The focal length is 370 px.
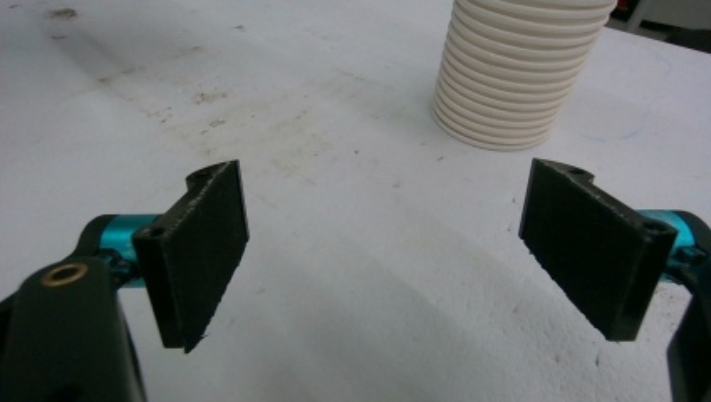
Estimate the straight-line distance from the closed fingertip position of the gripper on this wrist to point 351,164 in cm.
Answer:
8.0

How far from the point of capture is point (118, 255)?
76 mm

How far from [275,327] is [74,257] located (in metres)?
0.068

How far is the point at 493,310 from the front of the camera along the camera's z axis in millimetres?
134

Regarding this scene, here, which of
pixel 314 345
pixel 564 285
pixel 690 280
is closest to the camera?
pixel 690 280

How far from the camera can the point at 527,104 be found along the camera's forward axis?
18.1cm

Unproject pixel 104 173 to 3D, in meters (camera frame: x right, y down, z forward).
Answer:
(-0.122, -0.013, 0.177)

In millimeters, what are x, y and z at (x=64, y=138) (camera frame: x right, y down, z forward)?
(-157, -34, 195)

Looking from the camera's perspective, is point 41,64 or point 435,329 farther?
point 41,64

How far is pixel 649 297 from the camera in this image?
0.235 feet

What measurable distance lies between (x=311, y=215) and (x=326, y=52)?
0.553 feet

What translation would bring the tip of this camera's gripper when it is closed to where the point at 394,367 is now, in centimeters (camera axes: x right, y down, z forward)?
(0.4, 4.8, 0.6)

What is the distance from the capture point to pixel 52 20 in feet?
0.999

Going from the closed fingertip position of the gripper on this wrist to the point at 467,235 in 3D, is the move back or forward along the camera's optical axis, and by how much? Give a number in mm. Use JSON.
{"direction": "forward", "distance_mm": 45}

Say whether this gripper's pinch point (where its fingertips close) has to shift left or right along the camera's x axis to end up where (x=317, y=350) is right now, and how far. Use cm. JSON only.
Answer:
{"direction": "left", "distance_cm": 2.1}

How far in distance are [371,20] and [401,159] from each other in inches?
7.86

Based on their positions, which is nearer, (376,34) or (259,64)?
(259,64)

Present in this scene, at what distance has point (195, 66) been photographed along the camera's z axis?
0.257 meters

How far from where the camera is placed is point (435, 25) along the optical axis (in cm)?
32.8

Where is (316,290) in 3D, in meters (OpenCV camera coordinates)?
(-0.015, 0.034, 0.137)

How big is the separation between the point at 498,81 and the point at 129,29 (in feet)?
0.973

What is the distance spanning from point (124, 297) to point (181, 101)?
0.140 m

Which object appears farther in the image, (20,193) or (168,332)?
(20,193)

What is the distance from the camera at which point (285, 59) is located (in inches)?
10.58

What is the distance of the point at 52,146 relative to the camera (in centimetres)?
19.0

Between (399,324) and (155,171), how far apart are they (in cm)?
13.8

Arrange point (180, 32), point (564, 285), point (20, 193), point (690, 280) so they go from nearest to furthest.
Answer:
point (690, 280), point (564, 285), point (20, 193), point (180, 32)
